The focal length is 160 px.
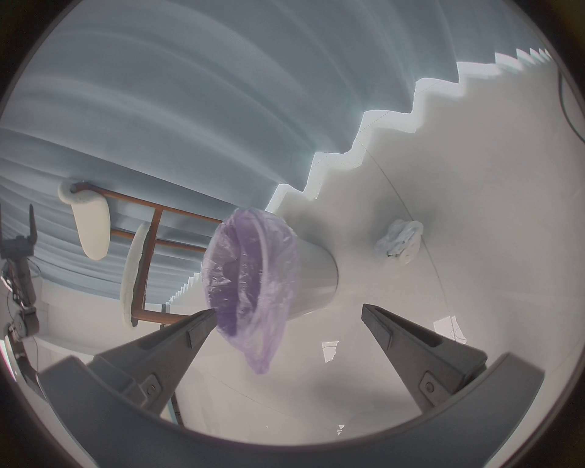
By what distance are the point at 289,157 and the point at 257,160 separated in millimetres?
101

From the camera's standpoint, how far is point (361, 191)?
15.20 inches

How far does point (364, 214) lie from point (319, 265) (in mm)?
173

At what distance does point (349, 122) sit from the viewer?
34.5 centimetres

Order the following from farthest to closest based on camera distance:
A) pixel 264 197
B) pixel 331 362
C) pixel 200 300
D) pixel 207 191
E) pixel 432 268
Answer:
pixel 200 300
pixel 264 197
pixel 207 191
pixel 331 362
pixel 432 268

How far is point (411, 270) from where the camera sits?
0.270 meters

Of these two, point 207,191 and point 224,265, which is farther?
point 207,191

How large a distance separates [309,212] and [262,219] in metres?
0.281

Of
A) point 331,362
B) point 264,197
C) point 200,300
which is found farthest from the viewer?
point 200,300

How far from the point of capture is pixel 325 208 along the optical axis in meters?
0.452

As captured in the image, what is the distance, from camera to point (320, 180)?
0.491 m

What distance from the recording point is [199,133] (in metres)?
0.263

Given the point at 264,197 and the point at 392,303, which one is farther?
the point at 264,197

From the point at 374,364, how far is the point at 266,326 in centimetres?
27.3

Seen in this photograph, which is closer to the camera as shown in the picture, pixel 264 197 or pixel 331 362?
pixel 331 362

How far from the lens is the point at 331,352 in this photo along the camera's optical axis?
329mm

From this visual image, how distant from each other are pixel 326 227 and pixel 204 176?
39.4 cm

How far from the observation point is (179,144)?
1.106 ft

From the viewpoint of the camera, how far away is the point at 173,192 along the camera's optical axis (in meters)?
0.471

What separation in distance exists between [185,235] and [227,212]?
0.314 metres

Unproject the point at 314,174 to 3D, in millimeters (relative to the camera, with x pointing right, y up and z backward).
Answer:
(80, 206, -518)

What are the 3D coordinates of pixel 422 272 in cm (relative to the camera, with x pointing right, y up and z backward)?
(26.1, -7.5, -25.3)

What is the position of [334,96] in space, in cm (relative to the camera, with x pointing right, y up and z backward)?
(9.8, 31.7, -28.4)
